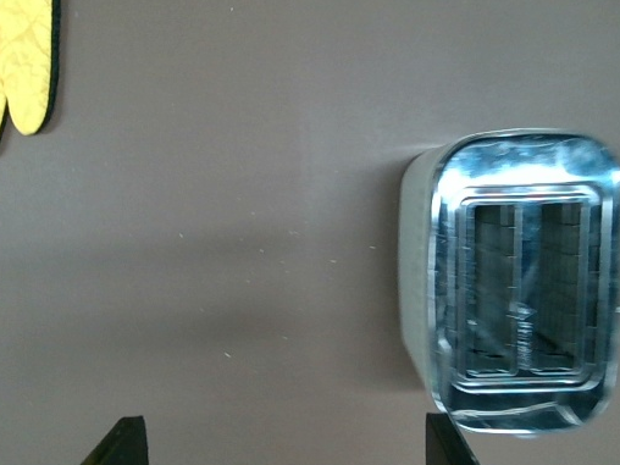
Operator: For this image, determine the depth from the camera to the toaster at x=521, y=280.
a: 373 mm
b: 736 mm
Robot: a
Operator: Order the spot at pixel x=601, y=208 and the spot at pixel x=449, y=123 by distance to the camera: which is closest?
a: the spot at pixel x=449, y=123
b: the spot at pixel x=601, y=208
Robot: b
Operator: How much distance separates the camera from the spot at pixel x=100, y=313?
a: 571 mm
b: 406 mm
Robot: a
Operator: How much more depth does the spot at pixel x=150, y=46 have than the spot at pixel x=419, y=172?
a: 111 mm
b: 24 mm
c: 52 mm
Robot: a
